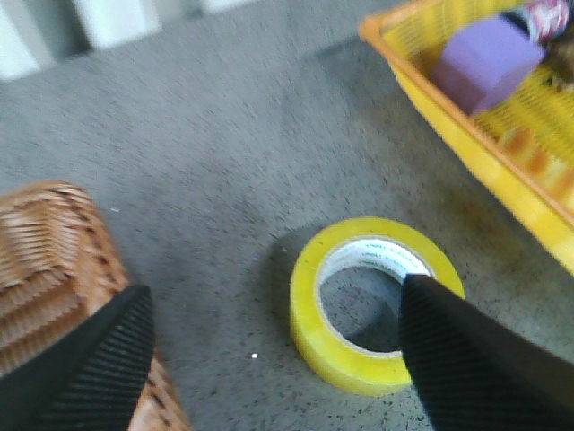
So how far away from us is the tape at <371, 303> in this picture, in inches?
The camera is 13.2 in from the tape at <371, 303>.

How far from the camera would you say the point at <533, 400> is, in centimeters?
Maybe 6.3 cm.

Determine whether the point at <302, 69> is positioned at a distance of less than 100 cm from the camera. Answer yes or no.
Yes

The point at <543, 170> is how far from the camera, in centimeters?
I'd say 34.6 cm.

